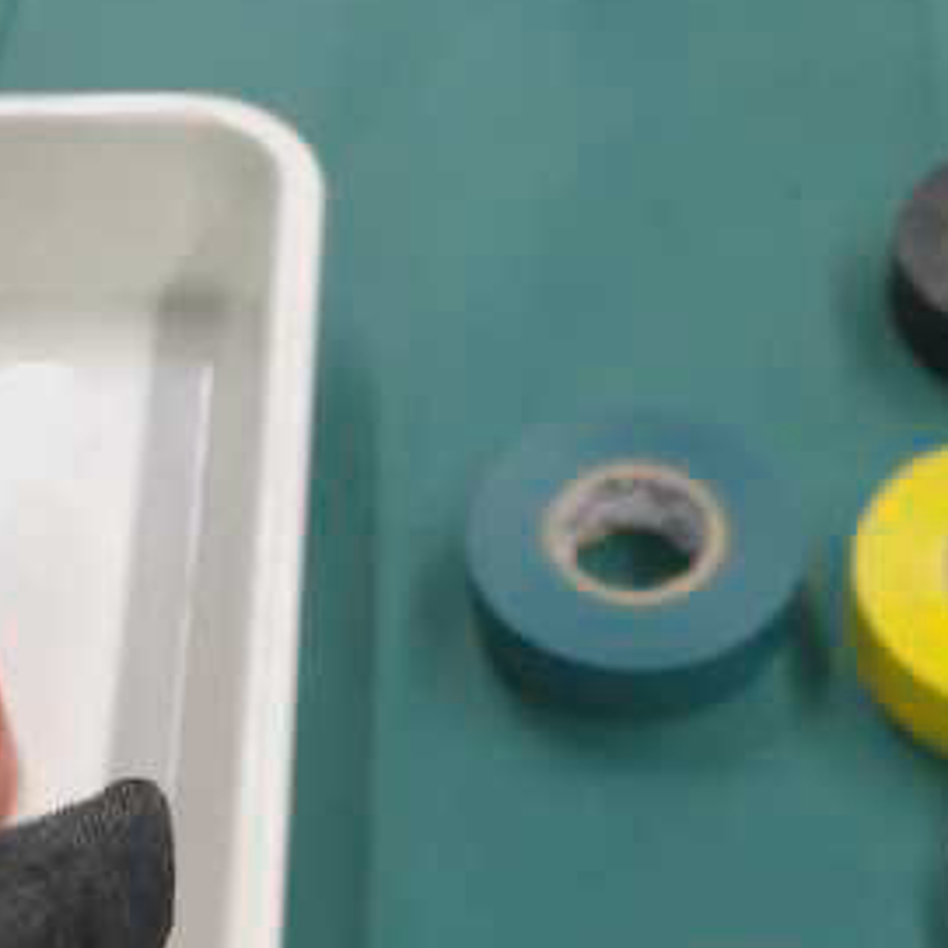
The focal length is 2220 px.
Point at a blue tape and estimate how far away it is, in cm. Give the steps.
Position in the image: (673, 645)
Edge pixels: (470, 561), (799, 561)
Size in pixels = 799 − 470 = 329 px
True size ≈ 6.8 cm
Depth = focal length × true size ÷ size in pixels = 2220 × 6.8 ÷ 329 = 45.9 cm
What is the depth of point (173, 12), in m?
0.589
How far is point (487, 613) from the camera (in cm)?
45.9
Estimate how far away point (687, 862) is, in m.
0.444
